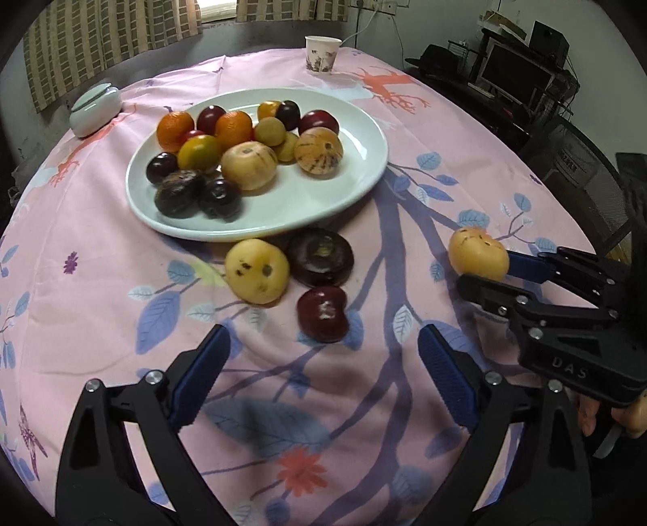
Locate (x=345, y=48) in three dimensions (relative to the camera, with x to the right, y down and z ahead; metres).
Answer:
(0.068, -0.638, 0.560)

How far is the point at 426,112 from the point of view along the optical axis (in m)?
0.328

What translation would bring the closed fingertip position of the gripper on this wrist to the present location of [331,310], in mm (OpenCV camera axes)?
(5, -5, 3)

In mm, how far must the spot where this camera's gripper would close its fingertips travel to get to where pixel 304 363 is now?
27

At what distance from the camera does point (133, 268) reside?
0.155 m

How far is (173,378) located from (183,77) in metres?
0.656

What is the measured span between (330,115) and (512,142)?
2.995 feet

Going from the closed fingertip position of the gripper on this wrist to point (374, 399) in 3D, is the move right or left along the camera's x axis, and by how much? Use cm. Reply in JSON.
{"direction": "right", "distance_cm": 2.9}

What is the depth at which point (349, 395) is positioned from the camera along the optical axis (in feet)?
0.401

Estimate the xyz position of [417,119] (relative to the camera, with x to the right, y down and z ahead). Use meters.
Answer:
(0.142, -0.207, 0.312)

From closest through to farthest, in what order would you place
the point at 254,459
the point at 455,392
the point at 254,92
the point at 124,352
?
the point at 455,392
the point at 254,459
the point at 124,352
the point at 254,92

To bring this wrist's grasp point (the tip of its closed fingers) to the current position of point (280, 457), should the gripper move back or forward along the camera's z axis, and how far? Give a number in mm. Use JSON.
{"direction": "back", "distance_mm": 31}

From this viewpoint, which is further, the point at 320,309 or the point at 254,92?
the point at 254,92

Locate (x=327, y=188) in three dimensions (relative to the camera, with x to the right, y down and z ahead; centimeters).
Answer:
(0.4, -5.8, 20.7)

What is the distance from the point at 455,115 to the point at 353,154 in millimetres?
260

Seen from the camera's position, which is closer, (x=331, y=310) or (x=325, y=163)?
(x=331, y=310)

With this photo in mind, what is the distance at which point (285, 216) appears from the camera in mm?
185

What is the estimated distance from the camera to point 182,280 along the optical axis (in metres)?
0.155

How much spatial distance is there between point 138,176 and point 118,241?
2.57 inches

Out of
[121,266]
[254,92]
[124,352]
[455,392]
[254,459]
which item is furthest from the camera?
[254,92]

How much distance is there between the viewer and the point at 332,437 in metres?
0.108

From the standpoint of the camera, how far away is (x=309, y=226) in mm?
181

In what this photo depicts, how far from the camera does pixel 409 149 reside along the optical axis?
26.3 cm

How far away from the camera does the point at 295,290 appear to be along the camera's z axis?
0.524 ft

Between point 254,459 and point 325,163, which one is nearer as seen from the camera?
point 254,459

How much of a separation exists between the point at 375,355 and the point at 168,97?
0.552m

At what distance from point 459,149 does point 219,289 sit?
322 mm
